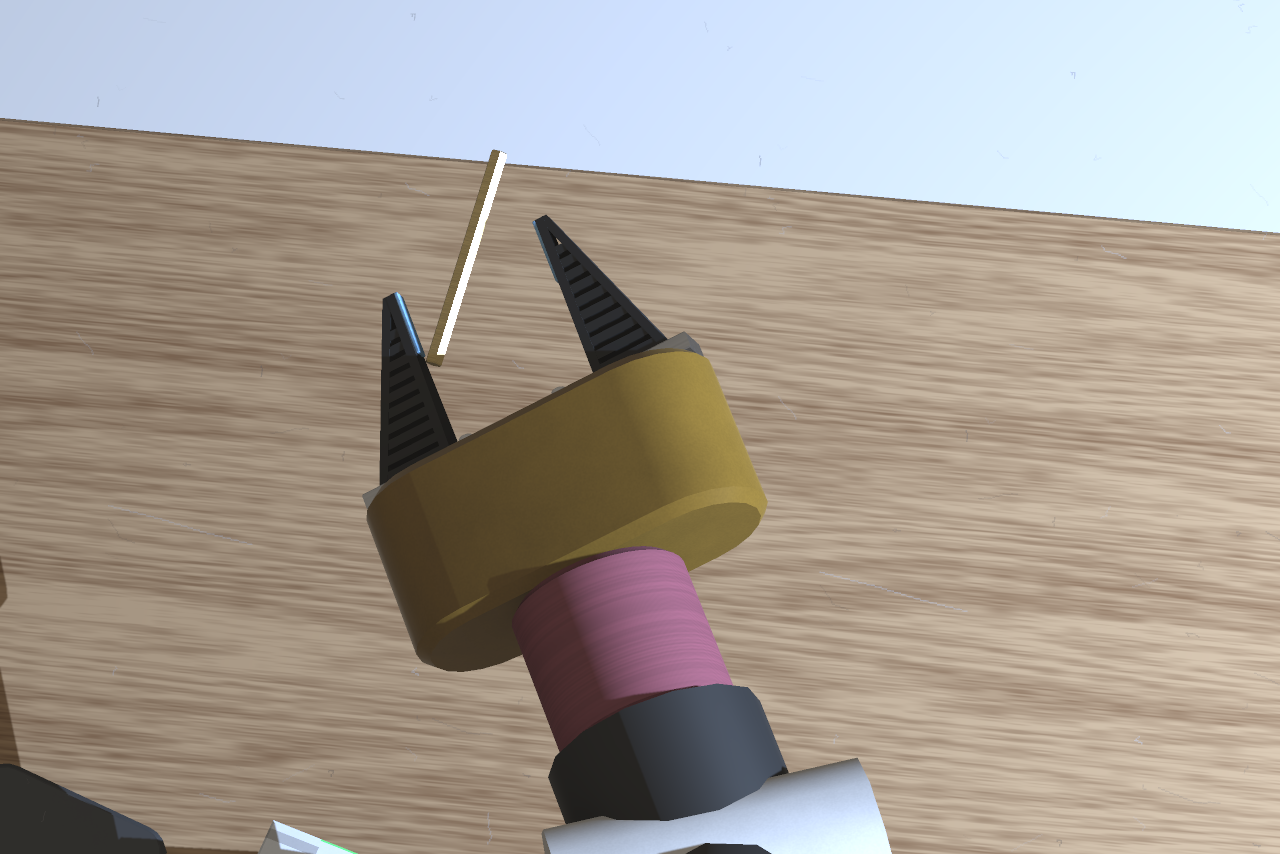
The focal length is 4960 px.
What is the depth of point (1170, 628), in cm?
172.9
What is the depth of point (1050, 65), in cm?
257.4
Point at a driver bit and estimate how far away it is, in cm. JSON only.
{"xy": [466, 258], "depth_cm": 162.6}
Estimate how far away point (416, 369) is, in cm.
161.9
